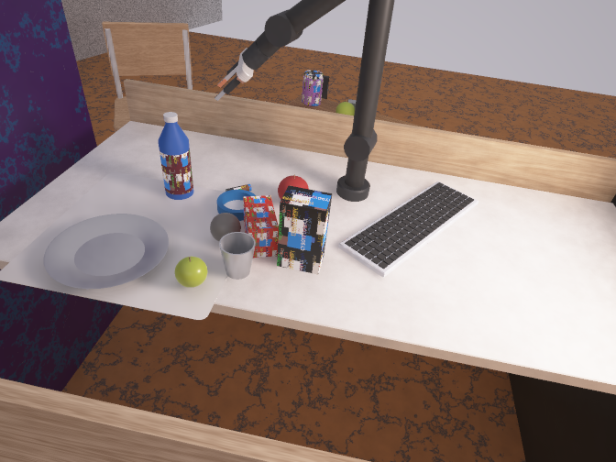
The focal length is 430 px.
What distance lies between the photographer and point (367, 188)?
1.136 meters

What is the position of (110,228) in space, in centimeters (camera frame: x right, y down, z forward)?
(-43.5, -0.5, 96.8)

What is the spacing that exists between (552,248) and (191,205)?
35.15 inches

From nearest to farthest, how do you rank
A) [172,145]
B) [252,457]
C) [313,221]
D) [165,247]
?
[252,457]
[313,221]
[165,247]
[172,145]

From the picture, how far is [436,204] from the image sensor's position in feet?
3.736

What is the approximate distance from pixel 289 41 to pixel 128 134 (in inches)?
24.68

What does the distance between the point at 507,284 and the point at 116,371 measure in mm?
1406

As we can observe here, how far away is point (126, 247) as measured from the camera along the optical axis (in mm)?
929

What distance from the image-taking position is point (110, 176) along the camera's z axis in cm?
114.3

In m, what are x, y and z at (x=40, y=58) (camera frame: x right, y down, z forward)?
(-0.721, -0.467, 1.191)

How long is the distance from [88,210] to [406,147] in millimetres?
873

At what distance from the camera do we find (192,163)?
1.228 metres

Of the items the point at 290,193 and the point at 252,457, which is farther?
the point at 290,193

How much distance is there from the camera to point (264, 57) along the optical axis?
103.9 centimetres

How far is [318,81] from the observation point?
1902 millimetres

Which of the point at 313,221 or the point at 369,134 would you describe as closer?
the point at 313,221

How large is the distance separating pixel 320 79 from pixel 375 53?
3.379 feet

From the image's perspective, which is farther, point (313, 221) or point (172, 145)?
point (172, 145)

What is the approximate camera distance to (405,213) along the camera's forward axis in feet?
3.584

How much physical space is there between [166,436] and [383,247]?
66.7 cm

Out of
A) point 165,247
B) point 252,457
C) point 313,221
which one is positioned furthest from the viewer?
point 165,247

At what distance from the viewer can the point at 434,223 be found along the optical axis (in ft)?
3.502

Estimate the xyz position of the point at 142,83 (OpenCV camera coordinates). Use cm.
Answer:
(-50.5, -45.0, 134.1)
